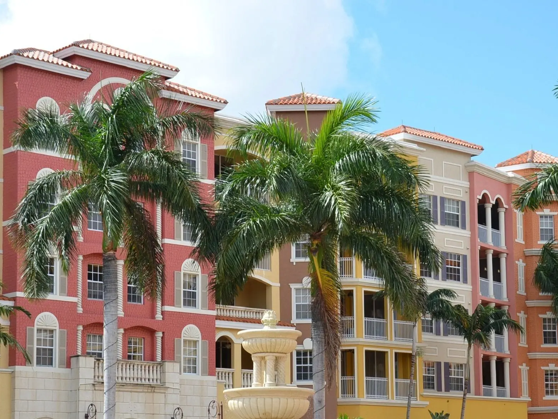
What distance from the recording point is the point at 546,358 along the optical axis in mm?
66837

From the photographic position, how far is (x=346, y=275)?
56799 millimetres

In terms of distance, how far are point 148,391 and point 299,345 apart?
10.1 meters

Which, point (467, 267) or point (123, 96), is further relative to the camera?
point (467, 267)

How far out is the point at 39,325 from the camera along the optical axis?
4590cm

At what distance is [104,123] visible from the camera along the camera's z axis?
35574 mm

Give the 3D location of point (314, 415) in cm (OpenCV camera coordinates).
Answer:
(101, 589, 3467)

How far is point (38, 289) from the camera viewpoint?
34.4 metres

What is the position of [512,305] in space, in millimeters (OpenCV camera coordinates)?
(12720, 5235, 65659)

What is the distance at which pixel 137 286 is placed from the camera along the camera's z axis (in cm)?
3742

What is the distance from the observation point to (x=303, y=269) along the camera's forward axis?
187 feet

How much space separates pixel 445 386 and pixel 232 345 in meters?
12.6

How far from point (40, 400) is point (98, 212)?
1282cm

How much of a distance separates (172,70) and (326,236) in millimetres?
16680

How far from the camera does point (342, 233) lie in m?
34.4

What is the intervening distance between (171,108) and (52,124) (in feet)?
40.1

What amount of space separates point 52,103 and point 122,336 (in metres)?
9.59

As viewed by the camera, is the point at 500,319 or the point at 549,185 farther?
the point at 500,319

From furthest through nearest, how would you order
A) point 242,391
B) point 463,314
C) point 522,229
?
point 522,229 → point 463,314 → point 242,391

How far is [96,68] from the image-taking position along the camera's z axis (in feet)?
162

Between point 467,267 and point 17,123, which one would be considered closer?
point 17,123

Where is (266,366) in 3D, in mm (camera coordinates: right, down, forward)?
(-344, 4166, 32313)

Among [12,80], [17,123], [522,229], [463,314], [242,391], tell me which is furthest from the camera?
[522,229]
